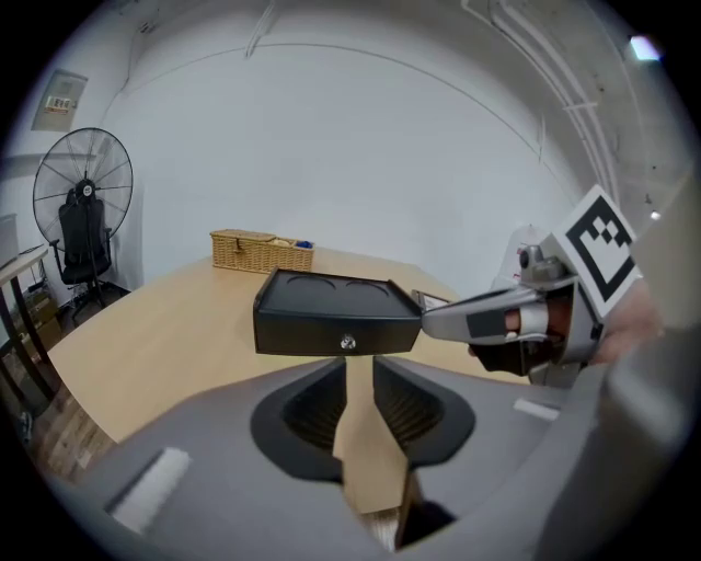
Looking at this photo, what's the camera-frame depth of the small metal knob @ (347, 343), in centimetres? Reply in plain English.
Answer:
It's roughly 21.0cm from the lens.
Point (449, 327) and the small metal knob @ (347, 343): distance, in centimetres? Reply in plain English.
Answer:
Best guess: 12.9cm.
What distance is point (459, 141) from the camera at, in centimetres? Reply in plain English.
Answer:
Estimated at 79.4cm.
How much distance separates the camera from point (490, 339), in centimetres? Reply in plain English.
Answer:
Somewhere near 10.1cm.
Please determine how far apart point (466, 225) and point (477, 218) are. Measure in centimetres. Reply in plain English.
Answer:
~11.9cm
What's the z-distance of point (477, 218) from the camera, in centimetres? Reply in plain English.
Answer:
Around 100.1cm.
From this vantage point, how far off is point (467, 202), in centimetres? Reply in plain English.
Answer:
Approximately 95.0cm.
